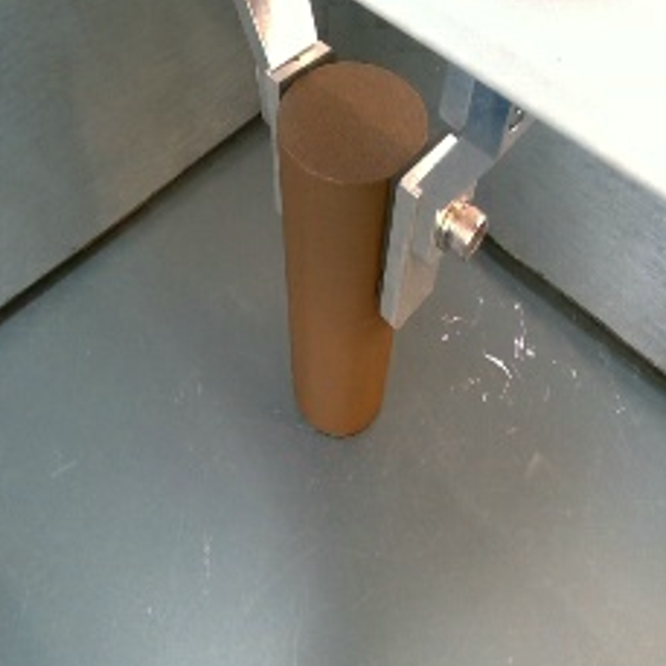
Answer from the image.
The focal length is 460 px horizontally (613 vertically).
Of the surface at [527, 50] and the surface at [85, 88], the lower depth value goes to the surface at [527, 50].
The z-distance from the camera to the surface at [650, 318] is 20.2 cm.
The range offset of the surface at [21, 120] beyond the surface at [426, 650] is 4.8 cm.
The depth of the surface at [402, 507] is 18.1 cm.
